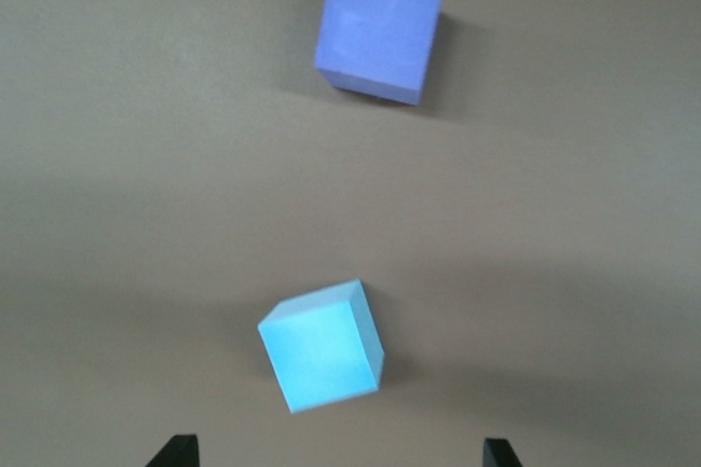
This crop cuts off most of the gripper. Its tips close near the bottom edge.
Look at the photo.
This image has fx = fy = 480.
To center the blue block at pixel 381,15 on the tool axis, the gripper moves 1.4 centimetres right and 18.5 centimetres up.
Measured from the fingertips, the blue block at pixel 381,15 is 21.8 centimetres away.
